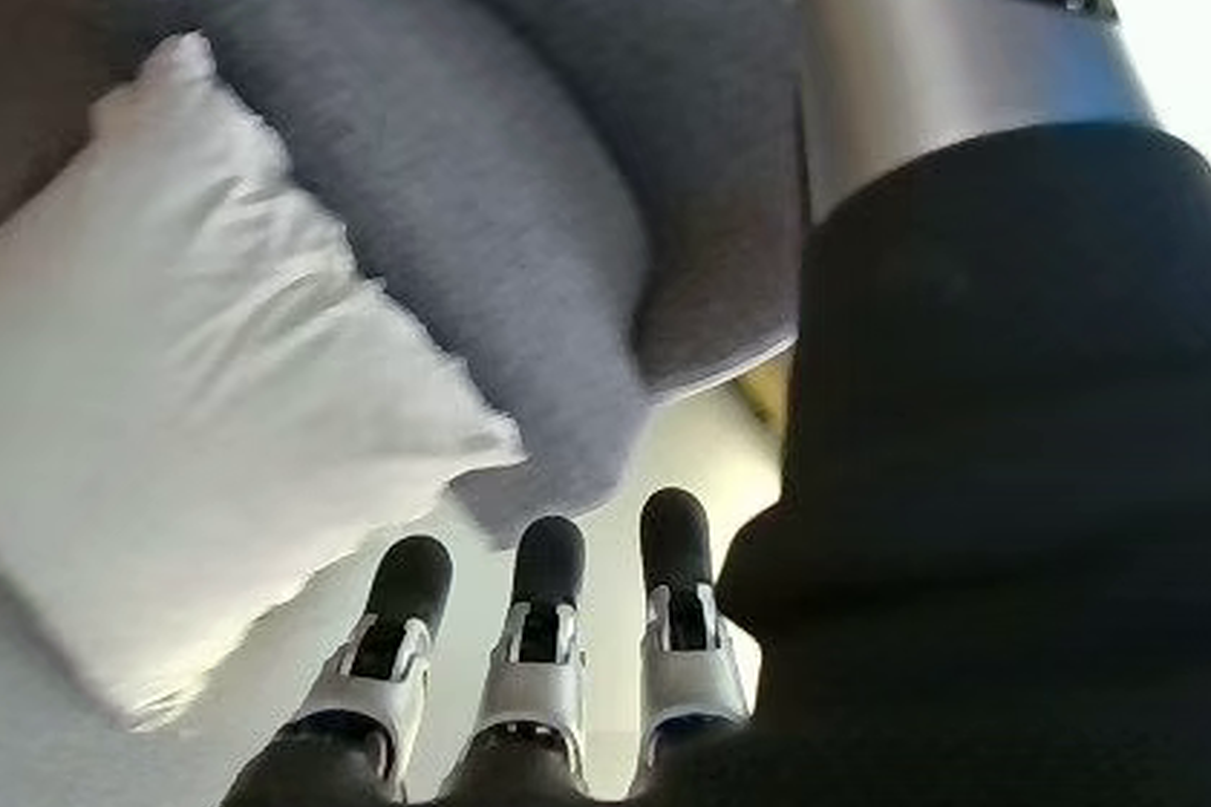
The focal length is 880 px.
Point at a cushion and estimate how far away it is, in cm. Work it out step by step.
Pixel: (160, 399)
Endpoints: (16, 216), (308, 577)
Span in pixels = sqrt((308 - 16)**2 + (577 - 216)**2) = 464 px
True span ~ 32.1 cm
Distance = focal length * true span / span in pixels = 880 * 32.1 / 464 = 60.9 cm
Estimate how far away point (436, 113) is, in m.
0.782
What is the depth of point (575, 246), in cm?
87.5
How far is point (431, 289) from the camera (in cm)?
69.9
